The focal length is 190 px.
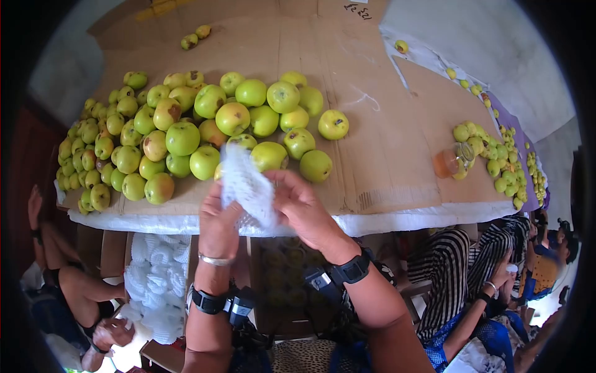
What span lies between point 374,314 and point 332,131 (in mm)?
334

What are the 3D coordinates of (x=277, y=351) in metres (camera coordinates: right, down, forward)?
(-0.035, 0.302, 0.269)

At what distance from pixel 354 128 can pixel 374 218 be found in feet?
0.676

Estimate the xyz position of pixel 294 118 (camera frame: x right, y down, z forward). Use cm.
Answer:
(-0.2, -14.4, 35.0)

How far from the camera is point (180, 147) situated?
27.2 centimetres

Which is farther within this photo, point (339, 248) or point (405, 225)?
point (405, 225)

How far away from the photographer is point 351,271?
235 millimetres

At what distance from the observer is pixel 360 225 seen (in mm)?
361

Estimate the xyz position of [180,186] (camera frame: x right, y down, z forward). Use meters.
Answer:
(-0.235, -0.013, 0.335)

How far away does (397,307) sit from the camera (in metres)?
0.230

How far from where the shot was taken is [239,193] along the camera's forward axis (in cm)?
21.8

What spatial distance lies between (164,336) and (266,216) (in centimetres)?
56.1

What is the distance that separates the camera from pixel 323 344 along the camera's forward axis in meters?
0.260

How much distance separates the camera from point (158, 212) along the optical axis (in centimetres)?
32.8

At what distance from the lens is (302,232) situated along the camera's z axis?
234 mm

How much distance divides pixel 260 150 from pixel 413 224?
0.363 m

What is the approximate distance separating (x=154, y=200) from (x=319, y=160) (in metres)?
0.319

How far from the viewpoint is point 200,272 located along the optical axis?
0.706 ft

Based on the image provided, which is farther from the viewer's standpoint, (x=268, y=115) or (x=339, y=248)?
(x=268, y=115)

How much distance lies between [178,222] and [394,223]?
1.486 ft
